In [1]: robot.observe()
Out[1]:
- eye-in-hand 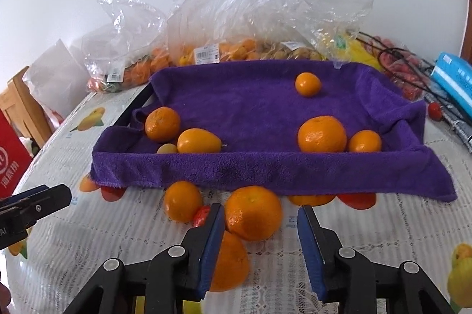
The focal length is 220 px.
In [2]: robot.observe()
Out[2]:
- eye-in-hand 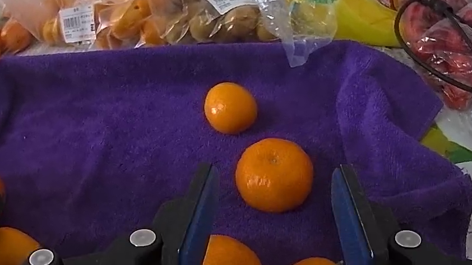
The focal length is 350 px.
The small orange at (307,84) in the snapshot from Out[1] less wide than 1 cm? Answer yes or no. No.
